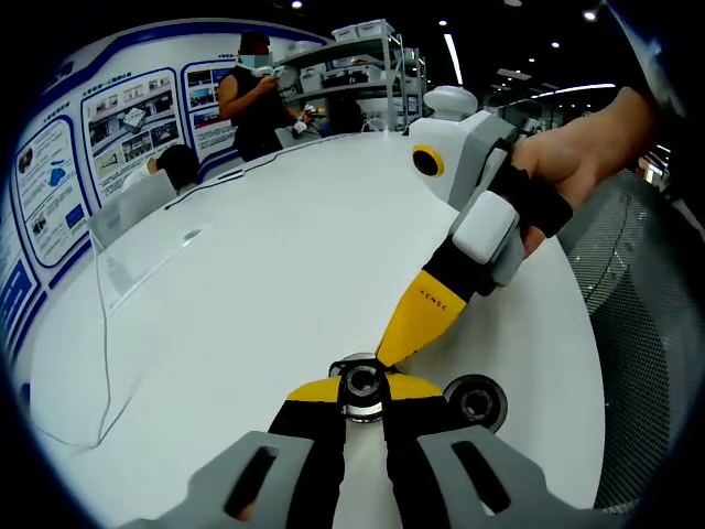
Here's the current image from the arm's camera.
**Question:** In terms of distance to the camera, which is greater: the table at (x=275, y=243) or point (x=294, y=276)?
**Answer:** The table at (x=275, y=243).

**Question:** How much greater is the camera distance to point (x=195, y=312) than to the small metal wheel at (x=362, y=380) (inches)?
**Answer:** 2.8 inches.

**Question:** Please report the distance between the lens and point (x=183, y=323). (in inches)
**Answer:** 7.4 inches.

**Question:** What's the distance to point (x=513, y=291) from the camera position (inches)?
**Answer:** 7.4 inches.

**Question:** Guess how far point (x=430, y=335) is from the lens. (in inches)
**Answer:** 4.0 inches.

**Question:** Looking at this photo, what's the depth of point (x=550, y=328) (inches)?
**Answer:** 5.8 inches.

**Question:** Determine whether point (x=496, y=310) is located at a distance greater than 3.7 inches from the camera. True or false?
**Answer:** True.

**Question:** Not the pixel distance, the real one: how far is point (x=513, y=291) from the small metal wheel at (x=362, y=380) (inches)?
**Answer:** 6.4 inches.

